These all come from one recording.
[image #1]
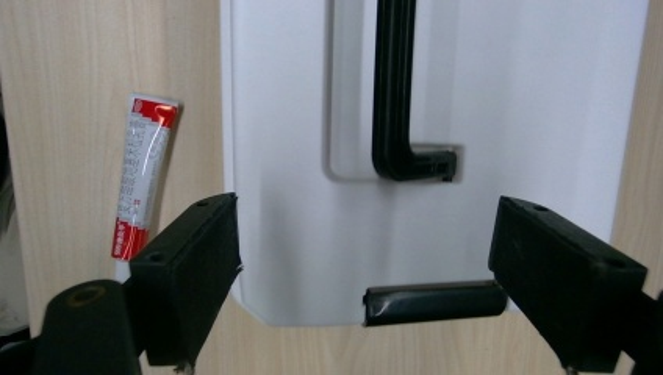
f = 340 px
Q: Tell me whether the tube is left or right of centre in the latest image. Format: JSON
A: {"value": "left"}
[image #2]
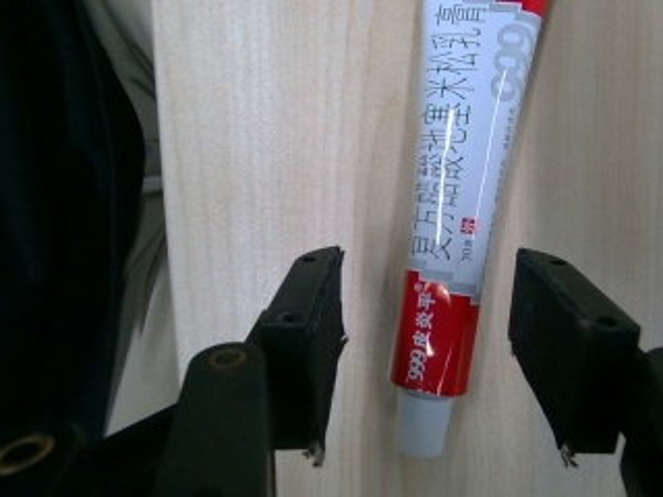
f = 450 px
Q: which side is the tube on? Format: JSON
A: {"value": "right"}
